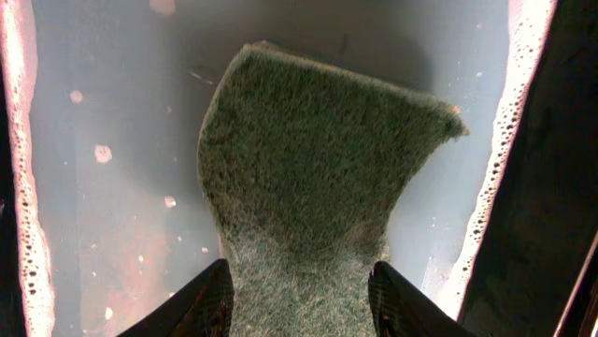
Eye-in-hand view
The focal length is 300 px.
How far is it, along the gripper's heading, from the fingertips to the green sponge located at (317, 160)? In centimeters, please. approx. 1.0 cm
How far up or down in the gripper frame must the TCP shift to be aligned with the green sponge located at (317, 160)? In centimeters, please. 3.5 cm up
